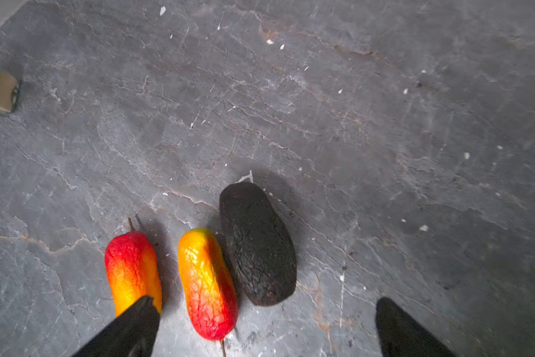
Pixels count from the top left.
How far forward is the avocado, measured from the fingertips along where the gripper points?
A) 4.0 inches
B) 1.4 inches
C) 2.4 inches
C)

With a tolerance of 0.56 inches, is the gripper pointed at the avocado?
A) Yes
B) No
B)

